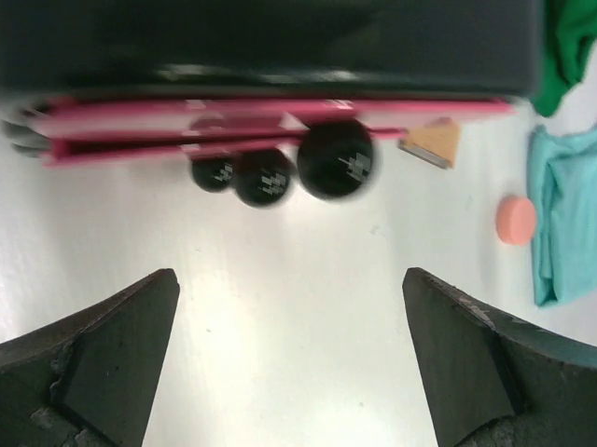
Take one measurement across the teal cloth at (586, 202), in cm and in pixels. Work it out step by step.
Actual size ≈ 21.6 cm
Opposite edges: (584, 133), (589, 291)
Apparent size = √((589 - 584)² + (291 - 133)²) = 158 px
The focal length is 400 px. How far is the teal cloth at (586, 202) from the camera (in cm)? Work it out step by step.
Depth = focal length × actual size / apparent size = 400 × 21.6 / 158 = 54.7 cm
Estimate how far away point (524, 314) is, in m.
0.501
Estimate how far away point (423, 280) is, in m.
0.127
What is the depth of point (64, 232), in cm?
23.1
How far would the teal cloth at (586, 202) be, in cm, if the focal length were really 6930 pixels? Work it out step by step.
Depth = focal length × actual size / apparent size = 6930 × 21.6 / 158 = 947.4 cm
